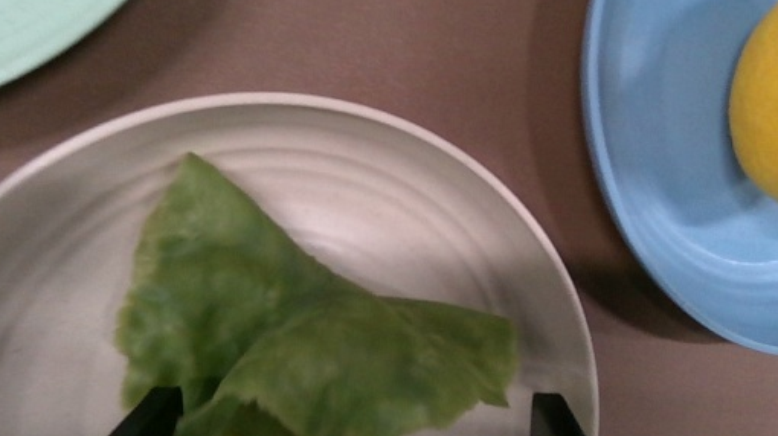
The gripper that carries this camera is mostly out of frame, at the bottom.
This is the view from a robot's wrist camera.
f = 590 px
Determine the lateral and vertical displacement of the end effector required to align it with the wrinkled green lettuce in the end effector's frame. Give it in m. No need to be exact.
0.01 to the left; 0.02 up

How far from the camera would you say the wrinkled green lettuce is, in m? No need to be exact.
0.14

